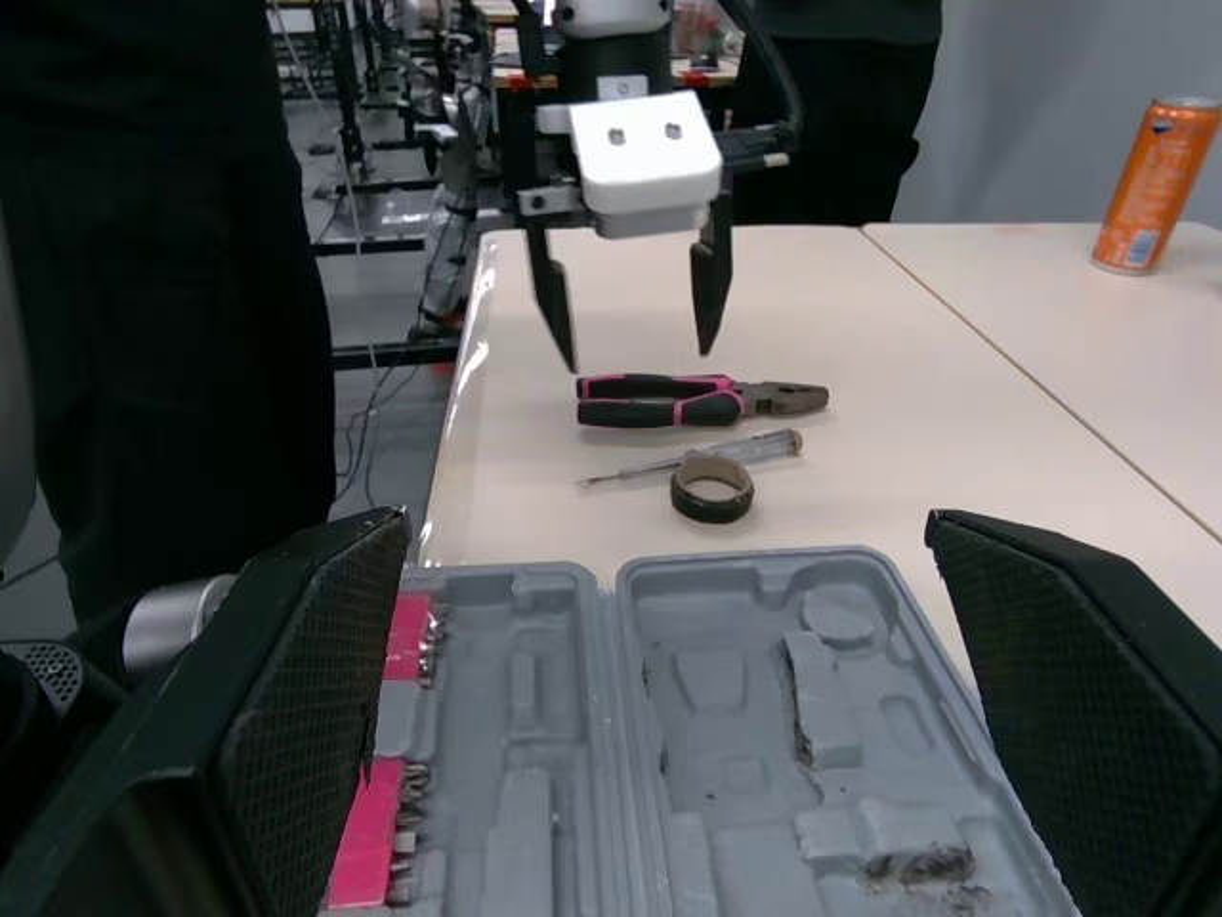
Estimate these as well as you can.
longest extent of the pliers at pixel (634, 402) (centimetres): 14.8
